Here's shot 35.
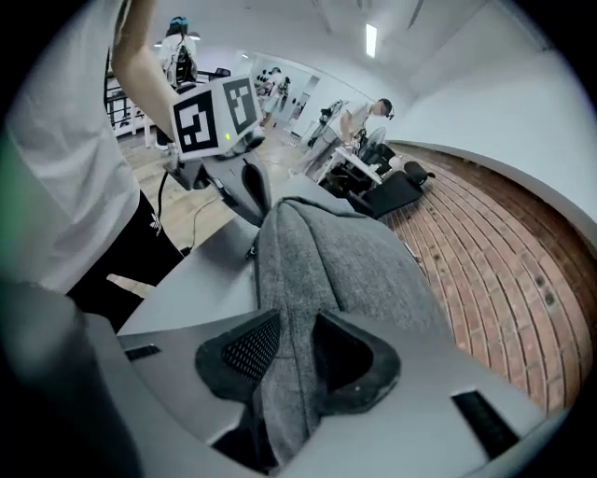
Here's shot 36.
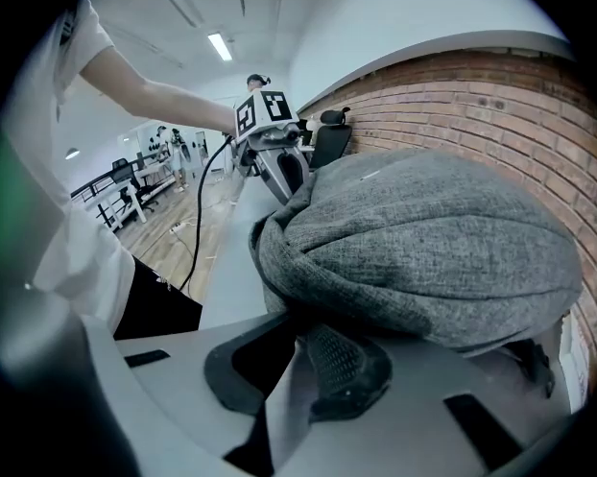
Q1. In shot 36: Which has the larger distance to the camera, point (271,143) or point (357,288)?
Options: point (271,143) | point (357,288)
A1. point (271,143)

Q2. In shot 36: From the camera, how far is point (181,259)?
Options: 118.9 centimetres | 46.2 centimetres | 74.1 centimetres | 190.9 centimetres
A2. 118.9 centimetres

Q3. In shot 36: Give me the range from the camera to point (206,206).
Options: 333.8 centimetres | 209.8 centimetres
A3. 209.8 centimetres

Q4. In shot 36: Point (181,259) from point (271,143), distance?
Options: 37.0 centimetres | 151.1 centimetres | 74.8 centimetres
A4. 151.1 centimetres

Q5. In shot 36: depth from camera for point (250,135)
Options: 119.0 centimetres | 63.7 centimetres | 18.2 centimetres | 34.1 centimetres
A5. 18.2 centimetres

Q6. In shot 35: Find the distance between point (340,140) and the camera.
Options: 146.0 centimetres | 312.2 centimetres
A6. 146.0 centimetres

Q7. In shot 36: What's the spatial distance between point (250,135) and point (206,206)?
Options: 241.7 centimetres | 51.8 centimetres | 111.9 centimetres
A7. 241.7 centimetres

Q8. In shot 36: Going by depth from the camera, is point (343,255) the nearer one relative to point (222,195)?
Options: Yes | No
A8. Yes

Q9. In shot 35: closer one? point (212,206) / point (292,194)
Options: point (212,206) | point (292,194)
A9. point (292,194)

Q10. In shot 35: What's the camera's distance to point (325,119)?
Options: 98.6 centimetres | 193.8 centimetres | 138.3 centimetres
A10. 138.3 centimetres

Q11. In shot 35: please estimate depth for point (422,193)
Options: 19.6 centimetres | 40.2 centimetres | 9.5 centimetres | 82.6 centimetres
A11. 82.6 centimetres

